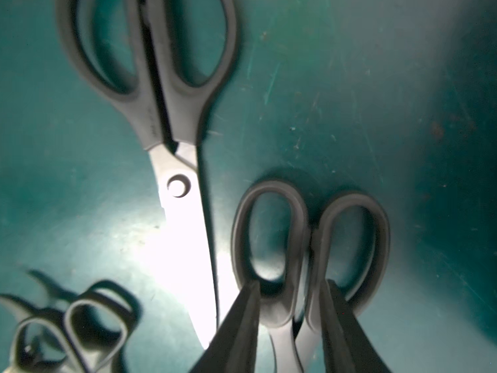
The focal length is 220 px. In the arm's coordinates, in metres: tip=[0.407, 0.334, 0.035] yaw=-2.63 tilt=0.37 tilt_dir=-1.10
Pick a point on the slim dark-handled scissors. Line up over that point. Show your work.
Slim dark-handled scissors: pixel (293, 350)
Going straight down, the gripper lands at: (287, 284)
Error right in the image ≈ 0.004 m
Error up in the image ≈ -0.036 m
Image right, in the arm's axes = (cos(yaw), sin(yaw)) = (cos(-2.63), sin(-2.63)) = (-0.872, -0.490)
Image up, in the arm's axes = (-sin(yaw), cos(yaw)) = (0.490, -0.872)
Move = error right × image right + error up × image up = 0.004 × (-0.872, -0.490) + (-0.036) × (0.490, -0.872) = (-0.021, 0.029) m
Target = tip + move = (0.407, 0.334) + (-0.021, 0.029) = (0.386, 0.363) m
Length of the move = √((-0.021)² + 0.029²) = 0.036 m
Lined up before the move (within 0.02 m)? 0.036 ≥ 0.02, so no
